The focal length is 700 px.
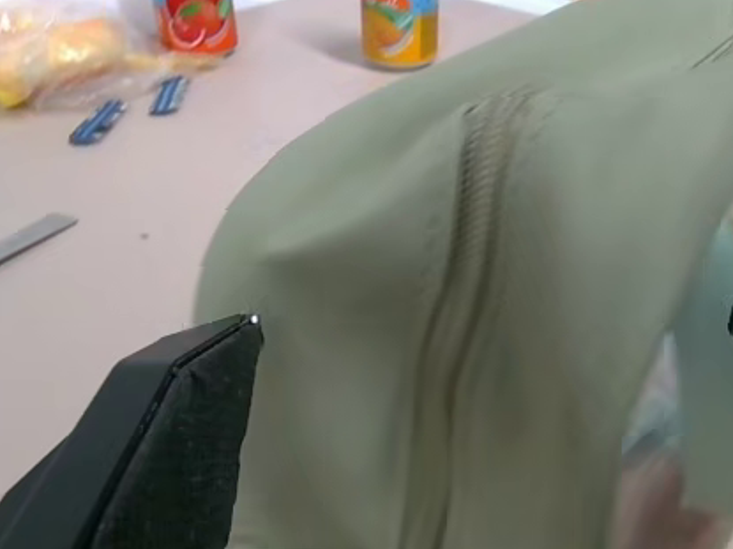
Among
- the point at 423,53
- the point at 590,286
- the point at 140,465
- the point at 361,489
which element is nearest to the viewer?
the point at 140,465

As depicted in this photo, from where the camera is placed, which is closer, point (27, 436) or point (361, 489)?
point (361, 489)

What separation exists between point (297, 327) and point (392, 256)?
0.022 meters

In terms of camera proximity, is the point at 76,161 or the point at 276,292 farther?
the point at 76,161

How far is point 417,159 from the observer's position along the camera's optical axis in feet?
0.357

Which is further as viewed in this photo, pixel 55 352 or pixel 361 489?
pixel 55 352

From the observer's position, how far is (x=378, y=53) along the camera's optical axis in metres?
0.578

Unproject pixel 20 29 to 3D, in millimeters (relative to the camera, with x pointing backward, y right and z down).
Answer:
(-513, -241, -172)

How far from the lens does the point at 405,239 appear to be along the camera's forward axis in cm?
10.7

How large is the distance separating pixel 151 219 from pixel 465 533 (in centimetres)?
31.3

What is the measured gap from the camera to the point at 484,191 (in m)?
0.104

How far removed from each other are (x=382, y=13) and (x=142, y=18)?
0.730 feet

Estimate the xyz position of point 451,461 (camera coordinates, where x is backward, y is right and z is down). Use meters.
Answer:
(-0.120, 0.015, 0.033)

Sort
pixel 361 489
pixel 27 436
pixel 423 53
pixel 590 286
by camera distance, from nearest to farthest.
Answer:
pixel 590 286 < pixel 361 489 < pixel 27 436 < pixel 423 53

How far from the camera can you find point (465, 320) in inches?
4.35

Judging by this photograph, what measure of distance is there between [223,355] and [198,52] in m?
0.551

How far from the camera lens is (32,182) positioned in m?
0.434

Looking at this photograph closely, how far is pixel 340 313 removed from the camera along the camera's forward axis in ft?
0.376

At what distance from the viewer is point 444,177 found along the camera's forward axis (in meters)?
0.106

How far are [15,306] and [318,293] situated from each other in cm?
26.4

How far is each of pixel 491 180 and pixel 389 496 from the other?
6.1cm

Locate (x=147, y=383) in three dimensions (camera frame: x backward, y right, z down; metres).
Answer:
(-0.078, -0.024, 0.012)

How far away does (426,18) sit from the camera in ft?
1.864
